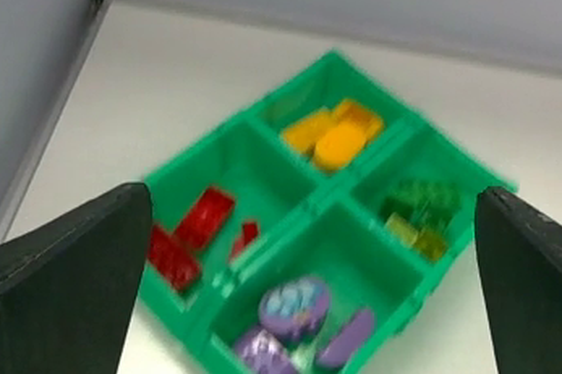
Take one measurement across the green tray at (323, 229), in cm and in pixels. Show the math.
Physical span ≈ 24.0 cm
Opposite edges: (199, 141), (406, 325)
Apparent span = √((406 − 199)² + (325 − 141)²) = 277 px
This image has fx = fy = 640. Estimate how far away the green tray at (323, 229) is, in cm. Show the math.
Depth = focal length × physical span / apparent span = 640 × 24.0 / 277 = 55.5 cm
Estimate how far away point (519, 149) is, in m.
0.737
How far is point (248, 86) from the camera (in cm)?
73.8
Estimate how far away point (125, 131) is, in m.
0.672
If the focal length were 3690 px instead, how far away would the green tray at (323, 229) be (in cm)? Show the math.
Depth = focal length × physical span / apparent span = 3690 × 24.0 / 277 = 319.7 cm
